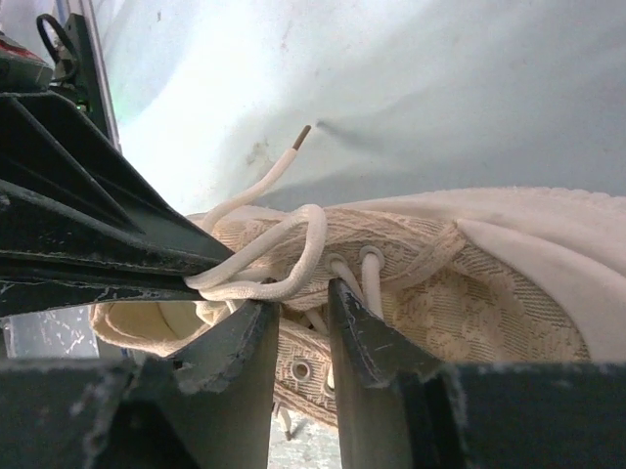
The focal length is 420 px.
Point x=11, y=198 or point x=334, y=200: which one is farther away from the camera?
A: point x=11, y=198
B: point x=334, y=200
B
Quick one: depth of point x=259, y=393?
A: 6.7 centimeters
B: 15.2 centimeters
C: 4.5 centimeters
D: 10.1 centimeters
D
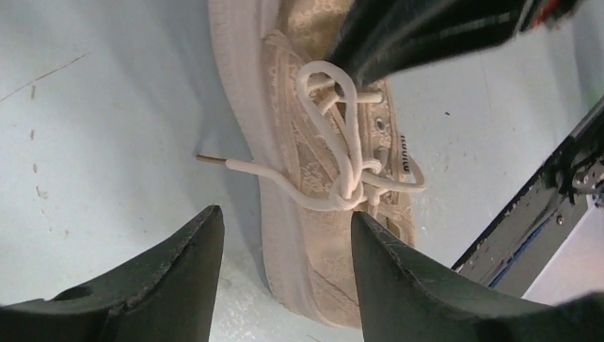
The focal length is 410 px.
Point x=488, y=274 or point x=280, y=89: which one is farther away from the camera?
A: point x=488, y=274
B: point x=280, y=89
A
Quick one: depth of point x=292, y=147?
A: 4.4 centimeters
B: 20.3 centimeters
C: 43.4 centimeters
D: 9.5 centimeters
B
